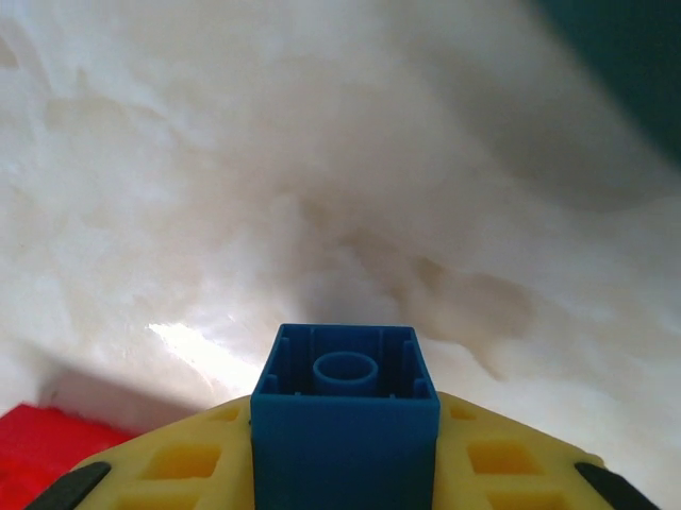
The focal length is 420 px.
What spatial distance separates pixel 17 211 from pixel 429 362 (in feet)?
0.425

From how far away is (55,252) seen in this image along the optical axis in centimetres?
12.3

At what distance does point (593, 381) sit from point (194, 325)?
12.2 centimetres

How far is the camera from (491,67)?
108 mm

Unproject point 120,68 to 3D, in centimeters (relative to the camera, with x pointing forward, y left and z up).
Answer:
(11.2, 5.9, 5.2)

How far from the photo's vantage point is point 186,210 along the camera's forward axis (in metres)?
0.119

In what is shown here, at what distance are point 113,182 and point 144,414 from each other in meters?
0.074

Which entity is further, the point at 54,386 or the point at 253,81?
the point at 54,386

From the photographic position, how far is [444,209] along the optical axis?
11.6cm

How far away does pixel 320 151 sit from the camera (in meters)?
0.114

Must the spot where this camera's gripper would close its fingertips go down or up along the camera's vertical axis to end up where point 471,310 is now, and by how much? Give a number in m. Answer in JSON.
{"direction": "up", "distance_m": 0.020}

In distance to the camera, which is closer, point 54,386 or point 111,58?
point 111,58

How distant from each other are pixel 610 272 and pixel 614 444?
0.056m

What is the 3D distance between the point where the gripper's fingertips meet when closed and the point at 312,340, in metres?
0.018

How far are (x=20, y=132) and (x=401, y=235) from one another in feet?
0.364

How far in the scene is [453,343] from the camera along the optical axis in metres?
0.124

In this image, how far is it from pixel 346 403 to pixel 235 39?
0.313ft

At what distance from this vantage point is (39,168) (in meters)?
0.118

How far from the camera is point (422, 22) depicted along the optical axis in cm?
10.6

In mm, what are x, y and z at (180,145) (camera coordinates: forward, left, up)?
(115, 44, 32)

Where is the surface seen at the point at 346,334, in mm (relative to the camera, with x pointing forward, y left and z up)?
(97, -1, -17)

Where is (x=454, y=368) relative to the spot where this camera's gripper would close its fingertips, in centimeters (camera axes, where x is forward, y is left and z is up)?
(3.3, -3.4, 0.3)

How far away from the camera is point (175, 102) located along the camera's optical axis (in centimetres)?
11.3

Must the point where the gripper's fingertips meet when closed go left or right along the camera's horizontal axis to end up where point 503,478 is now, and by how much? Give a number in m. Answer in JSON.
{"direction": "right", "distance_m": 0.022}

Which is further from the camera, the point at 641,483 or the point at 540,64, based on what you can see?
the point at 641,483
